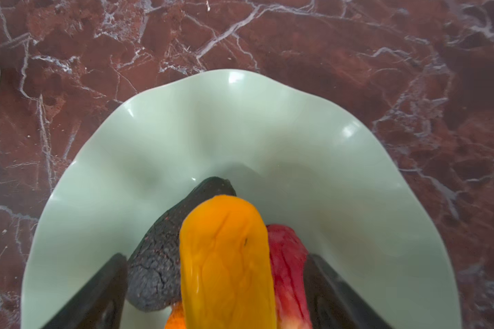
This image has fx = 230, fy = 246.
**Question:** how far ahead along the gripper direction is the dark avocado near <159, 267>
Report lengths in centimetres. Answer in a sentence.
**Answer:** Only counting the approach direction, the dark avocado near <159, 267> is forward of the fingertip plane by 2.9 cm.

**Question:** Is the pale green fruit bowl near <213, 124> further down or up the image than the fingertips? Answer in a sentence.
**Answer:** In the image, the pale green fruit bowl near <213, 124> appears further up.

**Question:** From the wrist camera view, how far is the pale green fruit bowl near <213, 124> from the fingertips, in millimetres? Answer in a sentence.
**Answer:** The separation between the fingertips and the pale green fruit bowl near <213, 124> measures 90 mm.

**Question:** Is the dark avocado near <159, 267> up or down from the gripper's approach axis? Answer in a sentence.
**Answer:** For pointing at the dark avocado near <159, 267>, the required vertical shift in the gripper's own frame is down.

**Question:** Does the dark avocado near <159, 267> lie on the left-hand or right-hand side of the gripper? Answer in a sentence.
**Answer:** To center on the dark avocado near <159, 267>, the arm must translate left.

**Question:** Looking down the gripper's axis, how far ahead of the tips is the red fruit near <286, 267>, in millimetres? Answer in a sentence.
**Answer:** The fingertips would draw even with the red fruit near <286, 267> after a forward move of 29 mm.

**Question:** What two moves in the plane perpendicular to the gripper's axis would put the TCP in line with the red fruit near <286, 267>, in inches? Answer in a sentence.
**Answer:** In the gripper's frame, pointing the fingers straight at the red fruit near <286, 267> calls for a shift of 1.8 in right and 1.8 in down.

